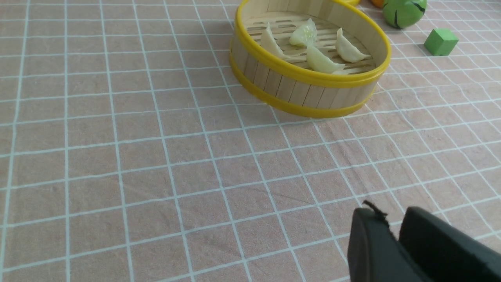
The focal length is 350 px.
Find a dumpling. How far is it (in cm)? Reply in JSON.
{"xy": [319, 61], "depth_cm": 48.7}
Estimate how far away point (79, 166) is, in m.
0.358
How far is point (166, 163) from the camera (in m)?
0.384
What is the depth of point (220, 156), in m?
0.407
